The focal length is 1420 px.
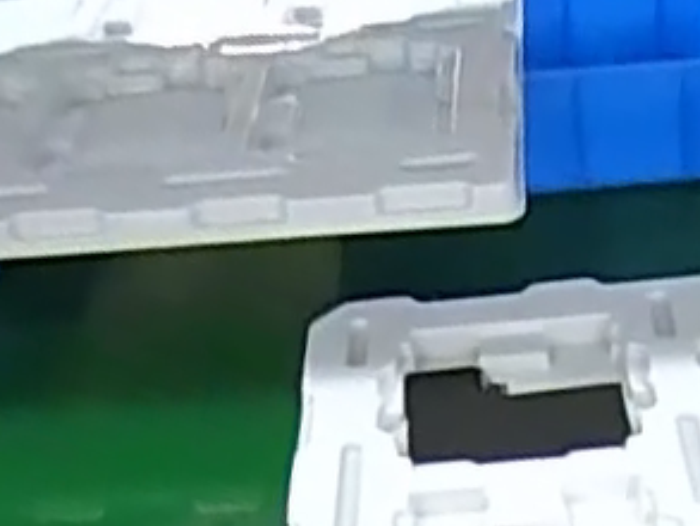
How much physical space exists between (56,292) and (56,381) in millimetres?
44

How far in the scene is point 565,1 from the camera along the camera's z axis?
0.723 m

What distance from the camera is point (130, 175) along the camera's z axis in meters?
0.569

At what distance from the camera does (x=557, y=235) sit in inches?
25.96

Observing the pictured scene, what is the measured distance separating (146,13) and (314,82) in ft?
0.459

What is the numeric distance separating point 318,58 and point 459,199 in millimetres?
145

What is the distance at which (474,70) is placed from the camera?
597 millimetres

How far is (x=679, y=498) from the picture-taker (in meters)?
0.452

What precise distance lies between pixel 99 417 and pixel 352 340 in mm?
218

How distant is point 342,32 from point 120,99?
10.6cm

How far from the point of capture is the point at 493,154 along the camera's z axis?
21.11 inches

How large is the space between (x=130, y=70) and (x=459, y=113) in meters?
0.171

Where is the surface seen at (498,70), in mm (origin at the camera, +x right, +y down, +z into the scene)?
(62, -79, 591)

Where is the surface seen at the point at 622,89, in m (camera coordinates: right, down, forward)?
(0.120, -0.077, 0.625)

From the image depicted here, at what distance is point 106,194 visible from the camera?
55.9 centimetres

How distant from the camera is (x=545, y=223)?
2.164ft

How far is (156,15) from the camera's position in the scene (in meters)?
0.715

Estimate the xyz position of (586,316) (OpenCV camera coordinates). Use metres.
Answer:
(0.092, 0.021, 0.550)
